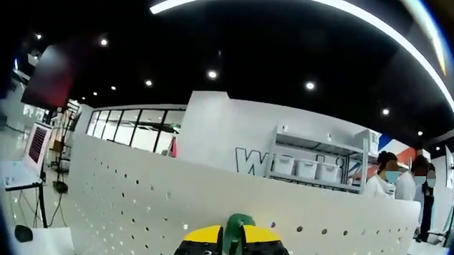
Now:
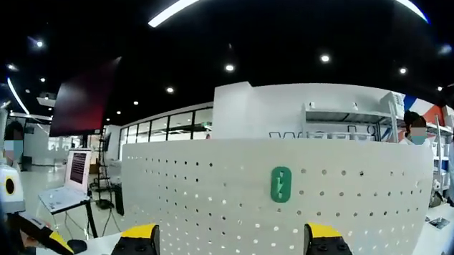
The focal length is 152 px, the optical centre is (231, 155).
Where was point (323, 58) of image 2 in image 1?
[308, 85]
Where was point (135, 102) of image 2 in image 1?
[113, 87]
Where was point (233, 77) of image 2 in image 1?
[213, 85]
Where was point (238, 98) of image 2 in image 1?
[213, 107]
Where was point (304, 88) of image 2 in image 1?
[281, 110]
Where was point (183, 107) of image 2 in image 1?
[157, 103]
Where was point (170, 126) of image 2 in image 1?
[140, 120]
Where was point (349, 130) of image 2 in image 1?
[317, 159]
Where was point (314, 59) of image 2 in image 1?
[299, 84]
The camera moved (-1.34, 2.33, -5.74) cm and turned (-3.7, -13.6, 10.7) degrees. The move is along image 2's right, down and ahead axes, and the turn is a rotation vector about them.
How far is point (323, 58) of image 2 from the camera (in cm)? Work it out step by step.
Match in image 1: (308, 85)
Lens distortion: too large to triangulate
Depth by eye ≈ 157.7 cm
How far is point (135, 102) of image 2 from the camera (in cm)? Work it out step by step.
Match in image 1: (113, 87)
Lens distortion: too large to triangulate
Depth by eye ≈ 381.7 cm
